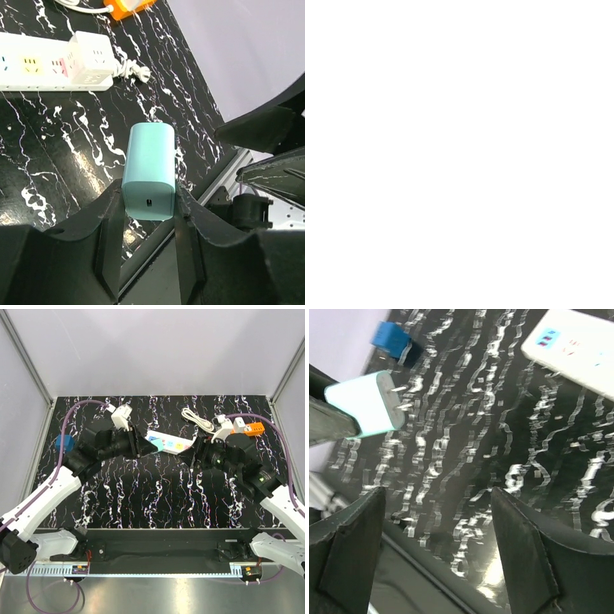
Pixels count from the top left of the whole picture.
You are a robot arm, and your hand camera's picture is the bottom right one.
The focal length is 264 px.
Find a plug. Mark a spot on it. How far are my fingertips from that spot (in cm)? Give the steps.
Where the fingertips would meet: pixel (437, 494), depth ≈ 14.9 cm
Plug: pixel (367, 403), depth ≈ 18.1 cm
Ahead = object depth − fingertip depth = 18.1 − 14.9 = 3.2 cm
Right of the fingertips ≈ -4.8 cm
Down from the fingertips ≈ -5.8 cm
Straight-line distance = √(ahead² + right² + down²) = √(3.2² + (-4.8)² + (-5.8)²) = 8.2 cm
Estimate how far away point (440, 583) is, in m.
0.445
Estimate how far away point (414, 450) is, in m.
0.549
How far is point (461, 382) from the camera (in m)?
0.518
